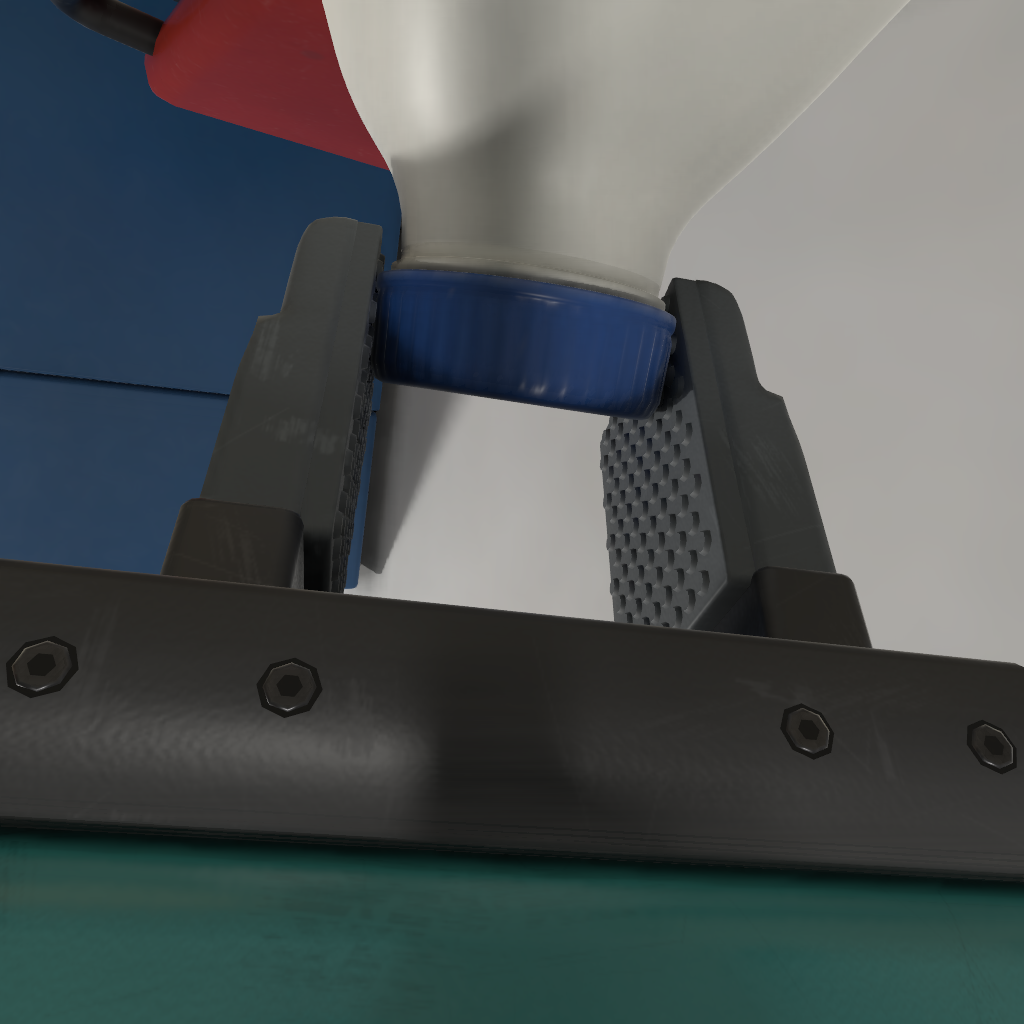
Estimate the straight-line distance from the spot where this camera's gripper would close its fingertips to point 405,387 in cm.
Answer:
83.7

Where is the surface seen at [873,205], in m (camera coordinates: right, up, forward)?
(0.210, 0.178, 0.470)

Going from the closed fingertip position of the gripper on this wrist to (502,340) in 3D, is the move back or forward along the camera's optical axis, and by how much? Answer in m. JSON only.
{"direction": "back", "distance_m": 0.035}

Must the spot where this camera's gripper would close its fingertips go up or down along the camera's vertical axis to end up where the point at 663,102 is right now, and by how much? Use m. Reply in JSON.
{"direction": "up", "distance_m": 0.018}

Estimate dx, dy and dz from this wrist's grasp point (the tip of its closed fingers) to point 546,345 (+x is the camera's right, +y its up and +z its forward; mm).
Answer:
(5, -7, -35)

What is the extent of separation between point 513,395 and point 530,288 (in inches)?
0.49

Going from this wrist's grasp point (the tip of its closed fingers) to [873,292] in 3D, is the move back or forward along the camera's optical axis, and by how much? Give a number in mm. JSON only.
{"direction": "forward", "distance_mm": 339}

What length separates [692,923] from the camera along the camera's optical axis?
0.057 m

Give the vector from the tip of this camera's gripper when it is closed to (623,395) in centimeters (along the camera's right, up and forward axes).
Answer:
(1.5, -1.2, -2.9)

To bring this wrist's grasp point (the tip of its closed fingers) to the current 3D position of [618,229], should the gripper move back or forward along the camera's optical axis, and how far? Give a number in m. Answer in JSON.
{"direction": "back", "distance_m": 0.032}

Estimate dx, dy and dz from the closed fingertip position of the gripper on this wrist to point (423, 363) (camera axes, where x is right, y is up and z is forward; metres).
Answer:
(-0.010, -0.008, -0.031)

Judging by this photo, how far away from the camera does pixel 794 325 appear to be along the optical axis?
1.678ft

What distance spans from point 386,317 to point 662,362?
3.6 cm

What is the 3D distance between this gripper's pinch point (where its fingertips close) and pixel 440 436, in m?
0.754

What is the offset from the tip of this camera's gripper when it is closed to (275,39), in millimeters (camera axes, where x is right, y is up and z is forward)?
(-117, 209, 272)

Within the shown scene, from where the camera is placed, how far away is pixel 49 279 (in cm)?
74.5

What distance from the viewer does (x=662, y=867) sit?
62 mm

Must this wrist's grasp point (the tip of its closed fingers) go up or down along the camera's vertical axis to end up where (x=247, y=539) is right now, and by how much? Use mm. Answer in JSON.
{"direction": "down", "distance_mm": 29}

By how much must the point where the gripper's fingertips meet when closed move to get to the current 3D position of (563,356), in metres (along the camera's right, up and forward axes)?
(0.007, -0.008, -0.034)

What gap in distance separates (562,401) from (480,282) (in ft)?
0.055
